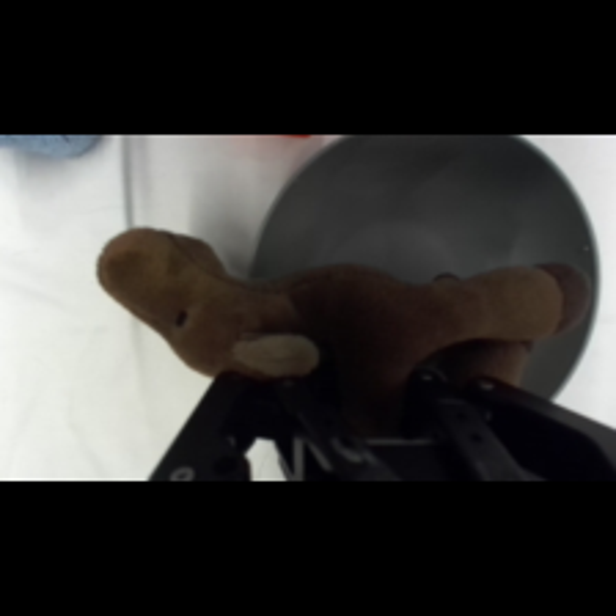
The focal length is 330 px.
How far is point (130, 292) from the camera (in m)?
0.12
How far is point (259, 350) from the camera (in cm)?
11.6
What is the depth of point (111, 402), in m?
0.23
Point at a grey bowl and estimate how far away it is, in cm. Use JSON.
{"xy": [413, 207], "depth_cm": 21.0}
